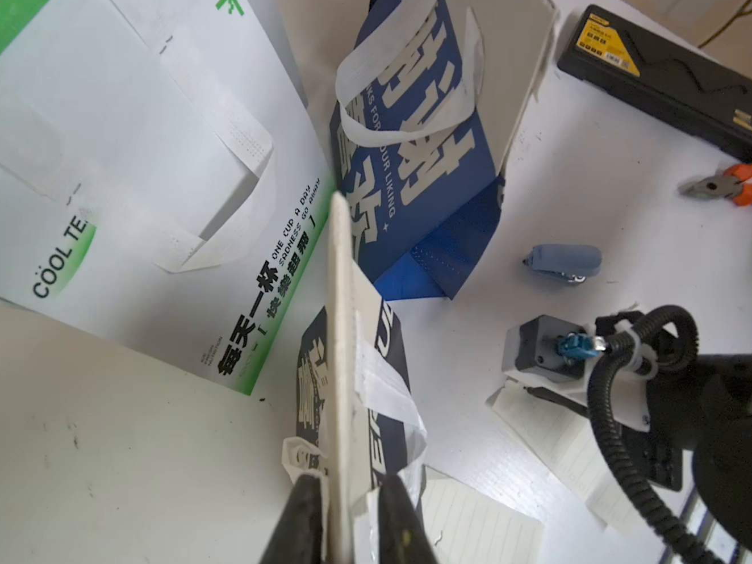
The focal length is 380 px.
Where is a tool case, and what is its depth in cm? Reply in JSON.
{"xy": [709, 101], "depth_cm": 43.3}
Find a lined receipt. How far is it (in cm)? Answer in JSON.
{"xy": [557, 432], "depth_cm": 34.0}
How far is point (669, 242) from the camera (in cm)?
40.3
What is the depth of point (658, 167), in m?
0.430
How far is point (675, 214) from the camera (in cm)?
41.3
